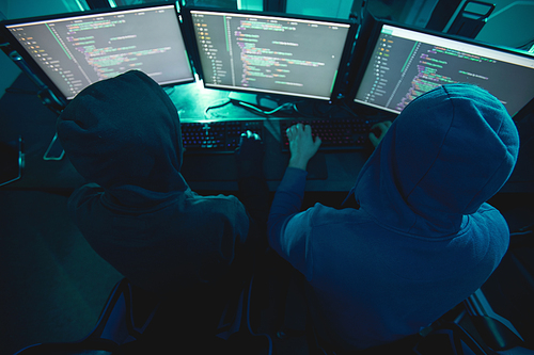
1. How far off is the computer monitor @ [270, 51] from whoever took this picture?
[A] 1.86 metres [B] 0.89 metres
[B]
2. How far does the keyboard @ [333, 132] lie from the point of view of this shot?
[A] 0.47 metres [B] 0.97 metres [C] 0.22 metres
[B]
3. Could you estimate how far the dark gray hoodie @ [144, 188] is from the camera?
[A] 0.85 metres [B] 1.21 metres [C] 0.60 metres [D] 1.73 metres
[C]
4. For this image, determine the depth of the hooded person @ [403, 221].
[A] 0.53 metres [B] 0.90 metres [C] 0.31 metres
[A]
5. Quick one: depth of the surface at [134, 63]?
[A] 0.94 metres [B] 0.45 metres
[A]
6. How far away does the surface at [521, 35] sit from the point where this was shot?
[A] 1.02 metres [B] 0.53 metres [C] 1.97 metres
[A]
